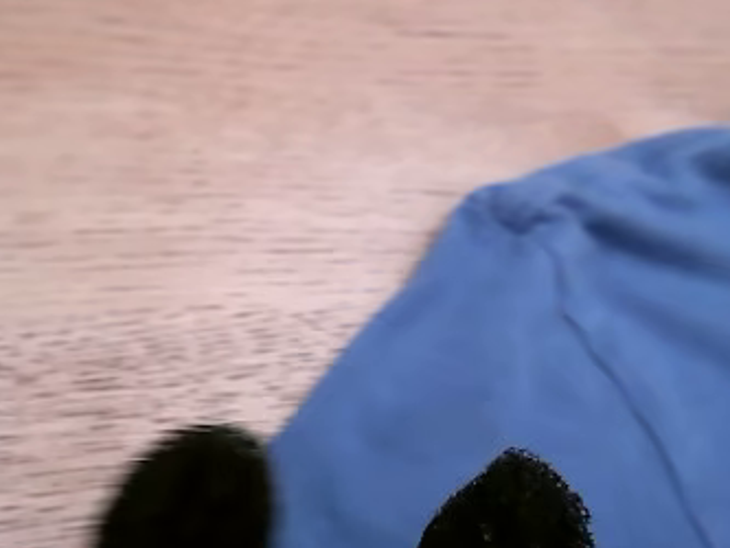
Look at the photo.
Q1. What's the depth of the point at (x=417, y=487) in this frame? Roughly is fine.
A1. 17cm

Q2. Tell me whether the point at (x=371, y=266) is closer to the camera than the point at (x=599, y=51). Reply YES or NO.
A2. YES

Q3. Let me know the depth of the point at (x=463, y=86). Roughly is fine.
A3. 23cm

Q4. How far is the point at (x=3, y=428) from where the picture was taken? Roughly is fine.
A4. 15cm

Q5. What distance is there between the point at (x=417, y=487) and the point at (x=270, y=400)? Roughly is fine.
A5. 4cm

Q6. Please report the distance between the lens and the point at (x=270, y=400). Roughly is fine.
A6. 17cm

